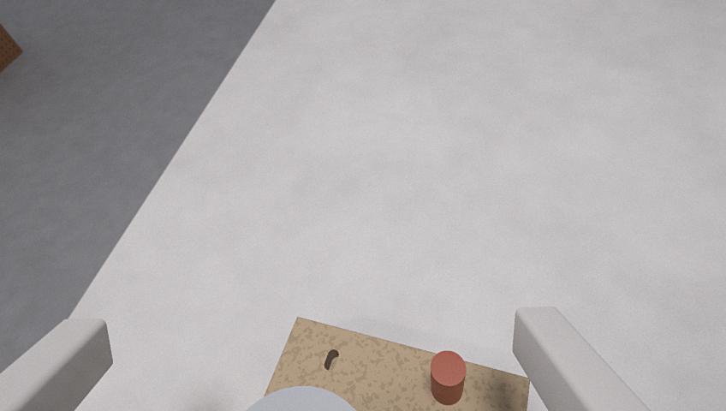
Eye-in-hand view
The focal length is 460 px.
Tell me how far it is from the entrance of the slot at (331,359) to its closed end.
1.0 centimetres.

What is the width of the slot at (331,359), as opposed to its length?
0.5 centimetres.

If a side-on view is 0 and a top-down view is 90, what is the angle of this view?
52°.

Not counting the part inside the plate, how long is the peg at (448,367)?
2.6 centimetres.

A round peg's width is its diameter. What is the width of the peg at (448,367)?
1.3 centimetres.

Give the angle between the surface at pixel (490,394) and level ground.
0°.

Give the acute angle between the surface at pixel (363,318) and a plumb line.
90°.

